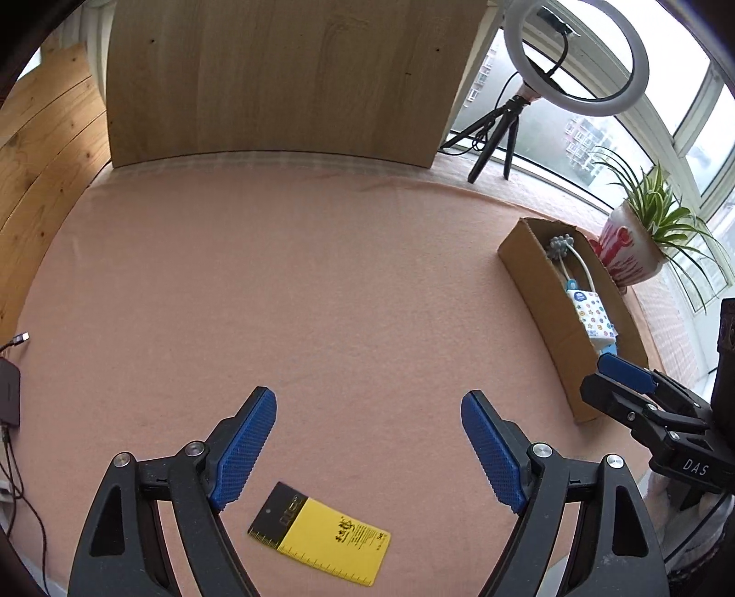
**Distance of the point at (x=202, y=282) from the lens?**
0.223 m.

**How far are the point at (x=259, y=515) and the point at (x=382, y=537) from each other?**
0.089 m.

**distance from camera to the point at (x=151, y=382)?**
0.169 m.

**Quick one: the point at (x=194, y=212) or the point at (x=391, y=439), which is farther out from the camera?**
The point at (x=194, y=212).

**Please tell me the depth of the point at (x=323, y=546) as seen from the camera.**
0.144 m.

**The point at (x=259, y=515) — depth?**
0.146 m.

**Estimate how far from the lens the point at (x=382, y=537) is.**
0.157 m.

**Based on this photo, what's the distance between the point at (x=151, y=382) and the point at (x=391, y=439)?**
0.195 m.

